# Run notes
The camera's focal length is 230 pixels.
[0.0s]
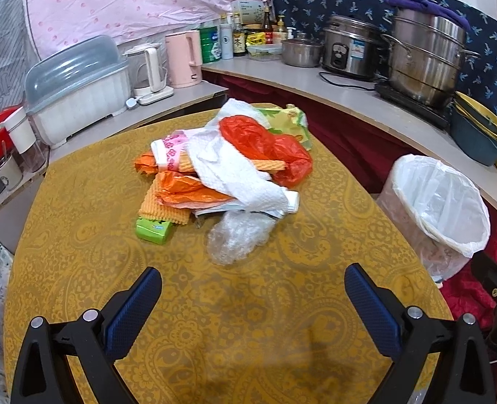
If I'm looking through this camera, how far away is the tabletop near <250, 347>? Around 194 mm.
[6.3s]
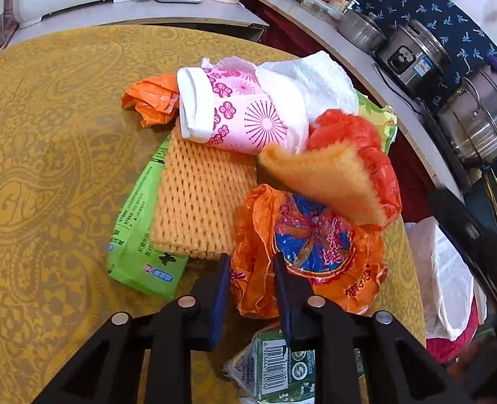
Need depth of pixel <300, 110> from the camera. Around 149 mm.
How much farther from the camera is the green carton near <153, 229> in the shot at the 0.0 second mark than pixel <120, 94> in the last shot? 84 mm.
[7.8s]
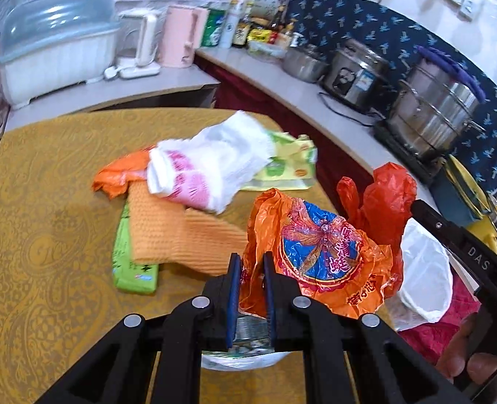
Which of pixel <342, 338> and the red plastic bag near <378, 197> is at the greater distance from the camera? The red plastic bag near <378, 197>.
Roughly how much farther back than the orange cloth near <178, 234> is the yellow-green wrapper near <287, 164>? Around 146 mm.
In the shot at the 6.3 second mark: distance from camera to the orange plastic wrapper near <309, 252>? Around 122 mm.
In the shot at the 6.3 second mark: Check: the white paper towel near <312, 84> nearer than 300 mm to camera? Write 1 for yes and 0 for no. 1
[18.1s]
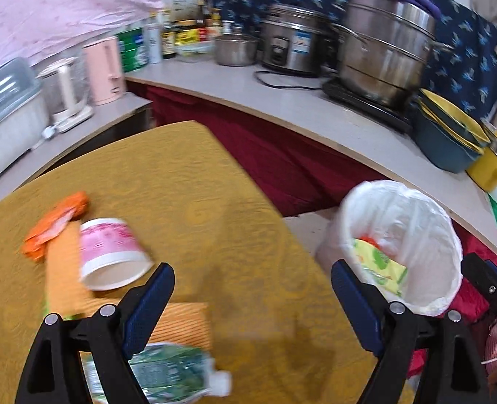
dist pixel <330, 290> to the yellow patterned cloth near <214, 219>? Around 180 mm.
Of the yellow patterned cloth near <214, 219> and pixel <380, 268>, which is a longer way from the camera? Pixel <380, 268>.
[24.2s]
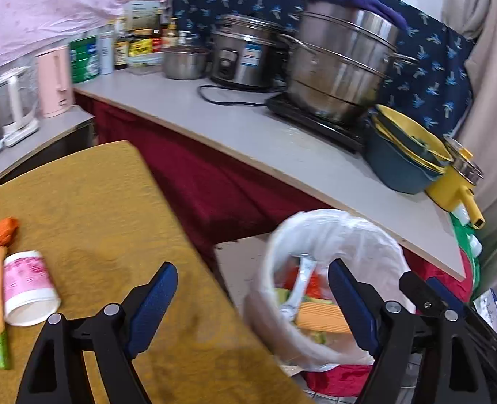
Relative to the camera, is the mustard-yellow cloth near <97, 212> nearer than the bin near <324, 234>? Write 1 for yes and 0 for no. 1
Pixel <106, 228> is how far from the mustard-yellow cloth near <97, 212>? Around 39 mm.
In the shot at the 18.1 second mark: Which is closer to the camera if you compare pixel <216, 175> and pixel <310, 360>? Pixel <310, 360>.
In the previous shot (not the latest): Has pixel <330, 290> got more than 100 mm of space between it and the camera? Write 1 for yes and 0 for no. 1
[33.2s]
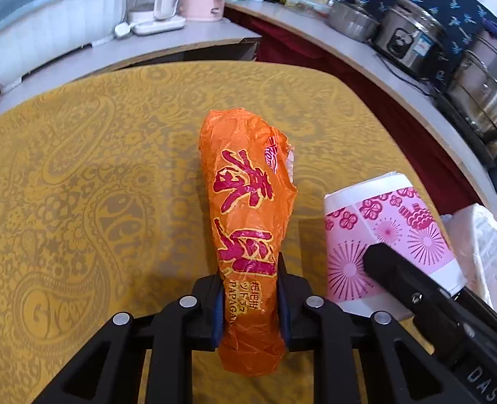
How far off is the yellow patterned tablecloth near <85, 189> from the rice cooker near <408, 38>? Around 869 mm.
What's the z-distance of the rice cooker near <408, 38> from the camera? Around 426 mm.
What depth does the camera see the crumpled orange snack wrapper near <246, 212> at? Around 100 mm.
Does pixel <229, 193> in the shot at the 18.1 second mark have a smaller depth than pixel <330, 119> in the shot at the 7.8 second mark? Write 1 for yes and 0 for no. 1
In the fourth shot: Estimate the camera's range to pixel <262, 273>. Around 258 mm.
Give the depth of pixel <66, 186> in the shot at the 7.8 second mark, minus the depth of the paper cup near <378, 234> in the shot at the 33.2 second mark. 144 mm.
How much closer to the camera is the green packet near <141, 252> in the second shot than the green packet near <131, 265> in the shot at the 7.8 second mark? 85 mm.
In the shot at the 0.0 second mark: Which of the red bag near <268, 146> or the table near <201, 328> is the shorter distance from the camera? The table.
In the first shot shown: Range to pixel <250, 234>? Around 247 mm.
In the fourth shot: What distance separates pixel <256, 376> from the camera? Around 179 mm.
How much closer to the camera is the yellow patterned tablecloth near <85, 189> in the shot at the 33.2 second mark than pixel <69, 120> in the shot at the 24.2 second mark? 350 mm.
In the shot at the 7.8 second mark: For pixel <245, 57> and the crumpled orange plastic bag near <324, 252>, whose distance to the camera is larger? Pixel <245, 57>.
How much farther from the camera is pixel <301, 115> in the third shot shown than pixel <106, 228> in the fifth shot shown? 299 mm.
